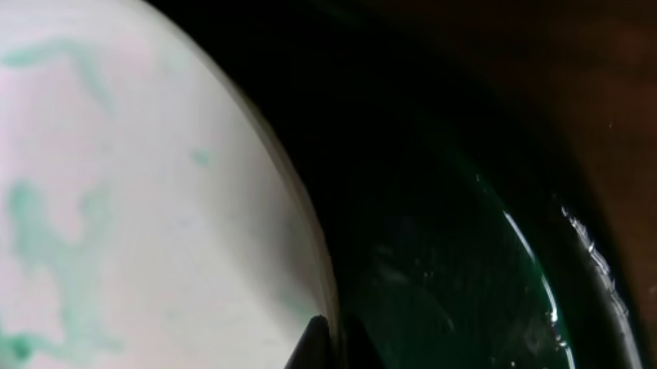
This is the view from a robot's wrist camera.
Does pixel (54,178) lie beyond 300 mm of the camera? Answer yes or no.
No
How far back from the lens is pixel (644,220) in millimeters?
133 mm
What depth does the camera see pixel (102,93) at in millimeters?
138 mm
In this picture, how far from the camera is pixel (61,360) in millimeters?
162 mm
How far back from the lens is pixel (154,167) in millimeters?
138 mm
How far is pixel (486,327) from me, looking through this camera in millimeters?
140 mm
